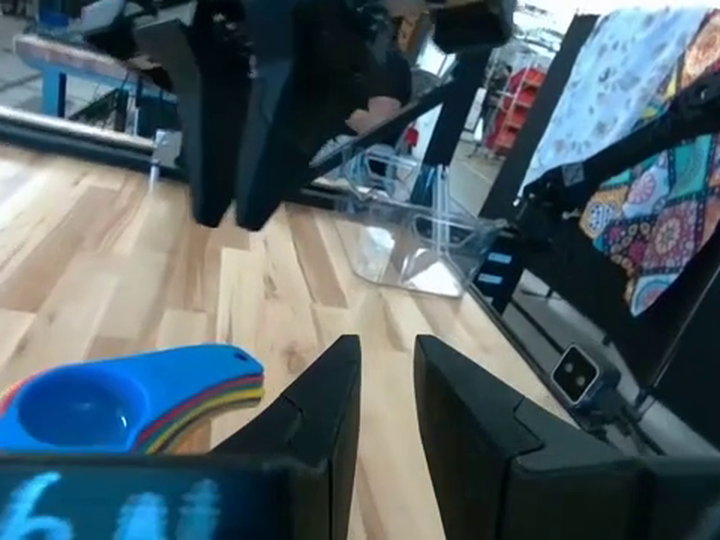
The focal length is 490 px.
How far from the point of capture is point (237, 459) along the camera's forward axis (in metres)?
0.036

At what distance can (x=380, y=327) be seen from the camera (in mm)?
490

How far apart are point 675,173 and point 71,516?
114.80 inches

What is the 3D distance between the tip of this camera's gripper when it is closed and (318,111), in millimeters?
110

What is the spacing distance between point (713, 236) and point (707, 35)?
3.298ft

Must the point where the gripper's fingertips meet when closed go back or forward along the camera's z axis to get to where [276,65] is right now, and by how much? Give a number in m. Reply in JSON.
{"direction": "forward", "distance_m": 0.054}

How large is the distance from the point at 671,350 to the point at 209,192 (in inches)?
105.48

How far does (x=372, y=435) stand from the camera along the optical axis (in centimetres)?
34.7

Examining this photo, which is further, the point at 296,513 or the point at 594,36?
the point at 594,36

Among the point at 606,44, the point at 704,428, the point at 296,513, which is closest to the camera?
the point at 296,513

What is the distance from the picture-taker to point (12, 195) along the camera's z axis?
20.01 inches

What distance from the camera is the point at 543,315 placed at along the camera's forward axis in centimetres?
305.2

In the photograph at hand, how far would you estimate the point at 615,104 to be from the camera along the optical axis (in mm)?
2938

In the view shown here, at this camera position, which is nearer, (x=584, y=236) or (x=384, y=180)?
(x=384, y=180)

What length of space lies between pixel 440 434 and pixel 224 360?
0.659ft

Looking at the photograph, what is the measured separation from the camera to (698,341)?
86.84 inches

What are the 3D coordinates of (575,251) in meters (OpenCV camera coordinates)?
(1.362, -0.119, 3.104)

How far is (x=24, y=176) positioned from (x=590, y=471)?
26.57 inches

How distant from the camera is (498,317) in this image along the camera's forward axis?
0.597 metres

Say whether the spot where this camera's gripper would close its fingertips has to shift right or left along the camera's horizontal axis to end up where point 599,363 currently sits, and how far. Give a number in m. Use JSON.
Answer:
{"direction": "right", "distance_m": 0.205}

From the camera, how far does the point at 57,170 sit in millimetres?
607

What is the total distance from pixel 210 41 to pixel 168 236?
14.96 inches

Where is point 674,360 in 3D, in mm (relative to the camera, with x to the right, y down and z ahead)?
(1492, 431, 2322)

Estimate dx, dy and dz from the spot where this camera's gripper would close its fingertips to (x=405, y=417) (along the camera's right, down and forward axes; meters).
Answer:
(0.028, 0.094, 0.266)

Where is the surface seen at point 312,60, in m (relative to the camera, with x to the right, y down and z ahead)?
(-0.017, -0.074, 0.171)

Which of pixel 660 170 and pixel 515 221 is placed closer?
pixel 515 221

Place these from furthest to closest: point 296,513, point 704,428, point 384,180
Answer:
point 704,428 > point 384,180 > point 296,513
